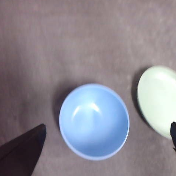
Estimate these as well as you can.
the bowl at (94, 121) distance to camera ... 362 mm
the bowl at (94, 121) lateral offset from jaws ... 32 mm to the left
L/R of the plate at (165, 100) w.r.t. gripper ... right
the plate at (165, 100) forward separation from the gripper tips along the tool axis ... 320 mm
